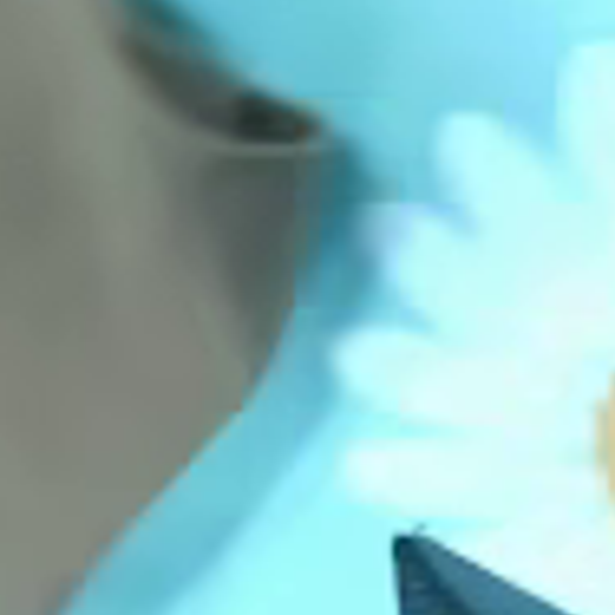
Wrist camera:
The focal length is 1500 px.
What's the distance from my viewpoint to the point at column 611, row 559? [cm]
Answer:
24.7 centimetres
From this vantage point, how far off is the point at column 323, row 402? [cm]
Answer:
26.3 centimetres
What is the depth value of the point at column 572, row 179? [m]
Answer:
0.226 metres
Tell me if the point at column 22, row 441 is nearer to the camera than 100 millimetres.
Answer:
no
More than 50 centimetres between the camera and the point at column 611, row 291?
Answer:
no
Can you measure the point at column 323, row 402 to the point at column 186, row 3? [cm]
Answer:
7.2 centimetres
